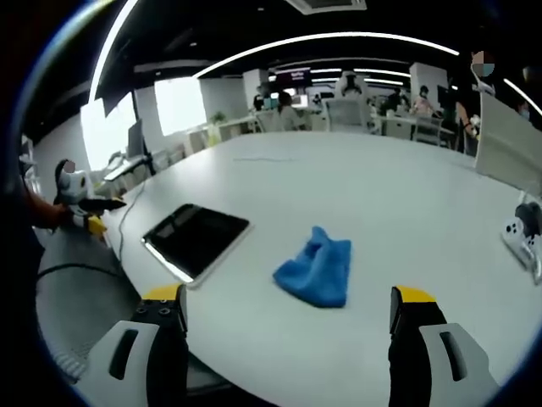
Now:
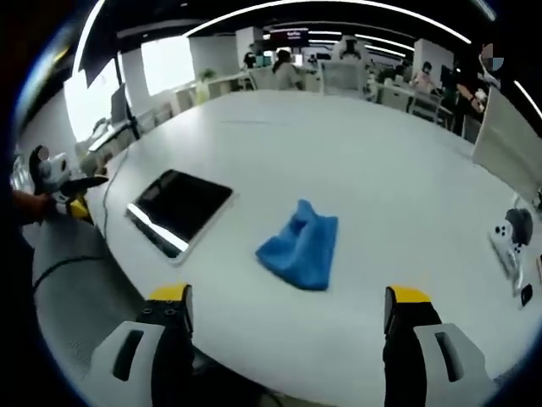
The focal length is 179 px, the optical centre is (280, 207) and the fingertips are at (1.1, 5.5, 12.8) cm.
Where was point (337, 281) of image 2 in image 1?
[354, 298]
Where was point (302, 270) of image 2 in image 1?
[318, 290]
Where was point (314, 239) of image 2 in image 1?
[329, 261]
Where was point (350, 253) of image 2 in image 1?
[364, 272]
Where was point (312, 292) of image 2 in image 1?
[329, 309]
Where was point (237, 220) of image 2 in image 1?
[254, 248]
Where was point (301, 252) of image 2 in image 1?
[317, 273]
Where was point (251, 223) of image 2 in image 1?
[268, 250]
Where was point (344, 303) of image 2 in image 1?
[360, 318]
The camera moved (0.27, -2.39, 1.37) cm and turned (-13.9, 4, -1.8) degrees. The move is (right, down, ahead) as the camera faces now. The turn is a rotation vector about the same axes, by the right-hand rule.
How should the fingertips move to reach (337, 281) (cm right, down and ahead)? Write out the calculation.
In image 1: (354, 298)
Lens distortion: too large to triangulate
Estimated depth: about 19.2 cm
Right of the camera: about 6.7 cm
Down from the camera: about 8.7 cm
Offset = (right, down, depth) - fingertips = (6.7, 8.7, 19.2) - (1.1, 5.5, 12.8) = (5.6, 3.2, 6.4) cm
Between the fingers? no
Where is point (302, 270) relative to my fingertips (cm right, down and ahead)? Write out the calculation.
In image 1: (318, 290)
Lens distortion: too large to triangulate
Estimated depth: about 18.6 cm
Right of the camera: about 2.4 cm
Down from the camera: about 6.9 cm
Offset = (right, down, depth) - fingertips = (2.4, 6.9, 18.6) - (1.1, 5.5, 12.8) = (1.3, 1.4, 5.8) cm
Between the fingers? no
